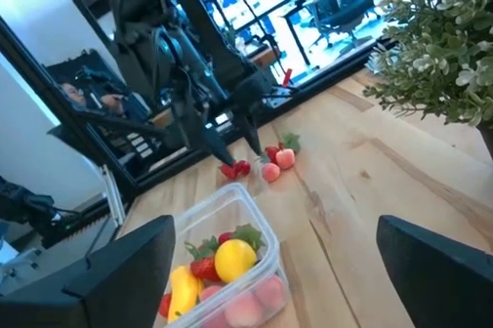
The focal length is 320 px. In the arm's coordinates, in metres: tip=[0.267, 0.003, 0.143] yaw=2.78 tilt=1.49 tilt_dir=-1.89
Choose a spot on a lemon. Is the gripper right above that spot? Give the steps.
Lemon: at (233, 259)
Going straight down, the gripper lands: below the picture
Gap right in the picture ≈ -0.102 m
Gap up in the picture ≈ 0.158 m
Picture right, in the arm's axes = (cos(yaw), sin(yaw)) = (cos(2.78), sin(2.78)) = (-0.935, 0.354)
Picture up, in the arm's axes = (-sin(yaw), cos(yaw)) = (-0.354, -0.935)
Move = gap right × picture right + gap up × picture up = -0.102 × (-0.935, 0.354) + 0.158 × (-0.354, -0.935) = (0.039, -0.184) m
Goal = tip + move = (0.267, 0.003) + (0.039, -0.184) = (0.306, -0.181) m
Distance to move = √(0.039² + (-0.184)²) = 0.188 m
Lined up (within 0.02 m)? 0.188 ≥ 0.02, so no
